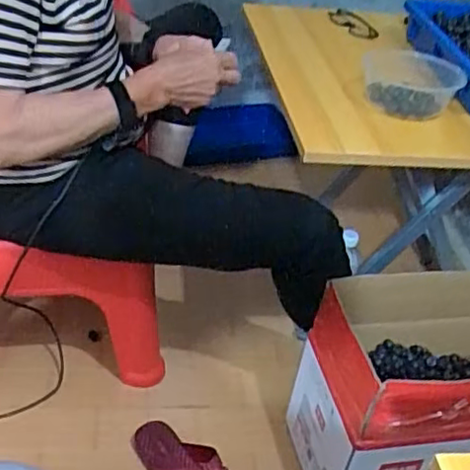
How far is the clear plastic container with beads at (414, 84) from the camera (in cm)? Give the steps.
Endpoints: (363, 58), (466, 83)
Actual size: about 16.5 cm
Apparent size = sqrt((466 - 363)^2 + (83 - 58)^2) = 106 px
Focal length: about 640 px
Distance = focal length * actual size / apparent size = 640 * 16.5 / 106 = 99.6 cm
